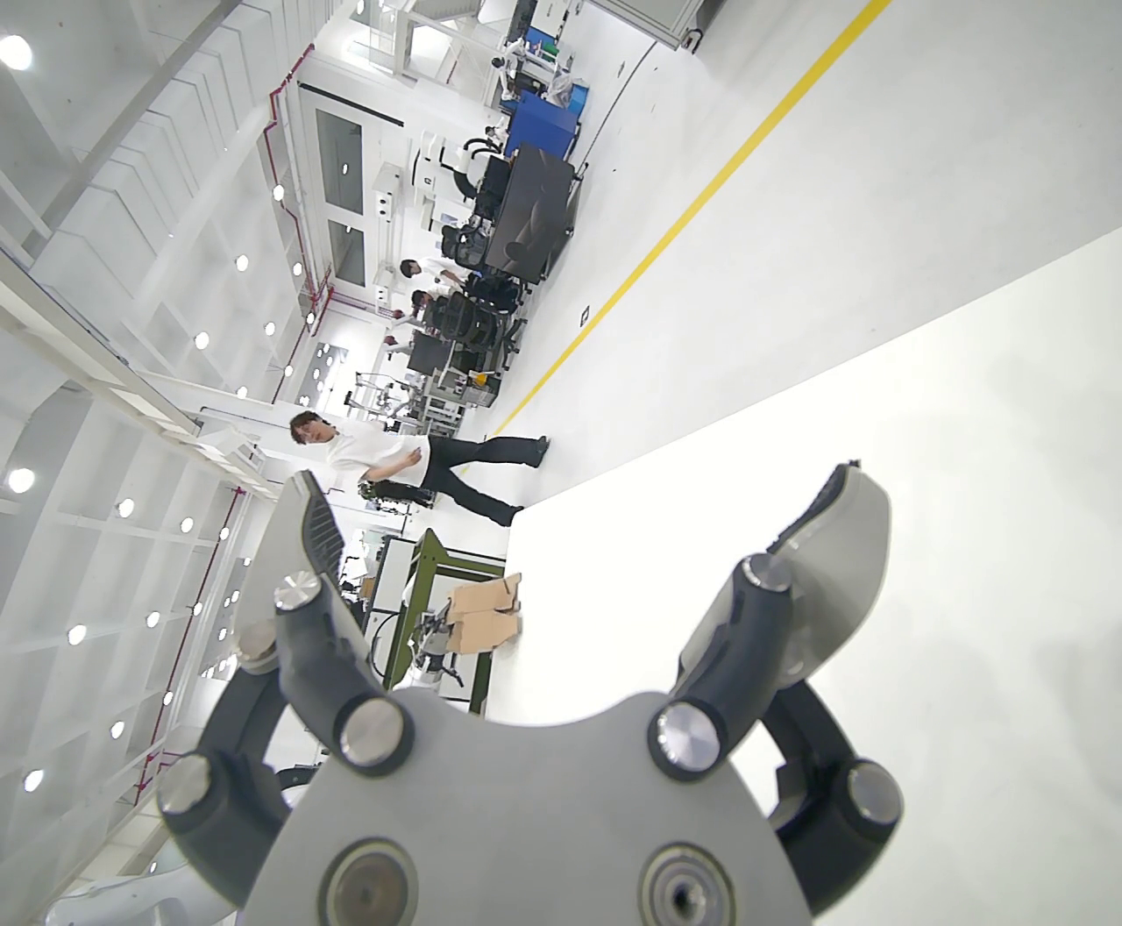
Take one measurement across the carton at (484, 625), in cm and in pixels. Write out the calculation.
True size ≈ 13.1 cm
Edges: (482, 582), (486, 651)
Size in pixels = √((486 − 482)² + (651 − 582)²) = 69 px
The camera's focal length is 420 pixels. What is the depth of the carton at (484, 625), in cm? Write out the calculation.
Depth = focal length × true size ÷ size in pixels = 420 × 13.1 ÷ 69 = 79.7 cm
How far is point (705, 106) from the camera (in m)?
1.80
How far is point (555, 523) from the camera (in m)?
0.76
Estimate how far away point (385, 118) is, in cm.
547.2
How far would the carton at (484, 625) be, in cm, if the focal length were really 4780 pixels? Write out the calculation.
Depth = focal length × true size ÷ size in pixels = 4780 × 13.1 ÷ 69 = 907.5 cm
